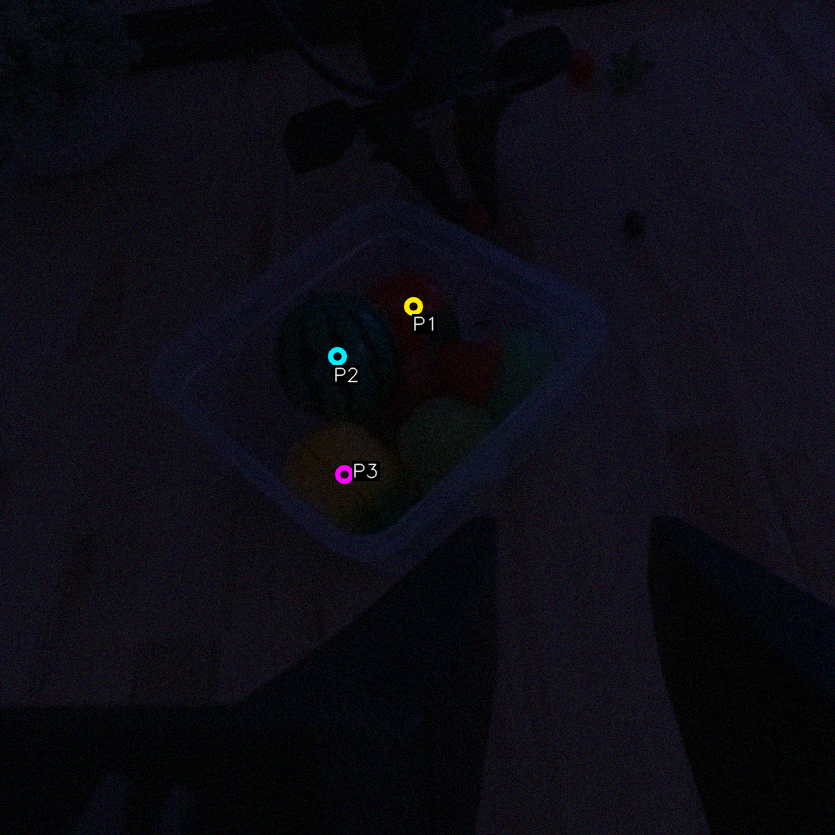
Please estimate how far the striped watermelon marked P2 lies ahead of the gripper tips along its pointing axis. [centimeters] 26.0 cm
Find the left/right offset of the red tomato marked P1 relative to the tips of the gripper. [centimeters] Left by 6.4 cm
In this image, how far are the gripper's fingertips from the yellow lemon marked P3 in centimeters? 26.6 cm
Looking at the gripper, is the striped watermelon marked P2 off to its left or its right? Left
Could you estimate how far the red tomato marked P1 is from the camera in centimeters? 39.6 cm
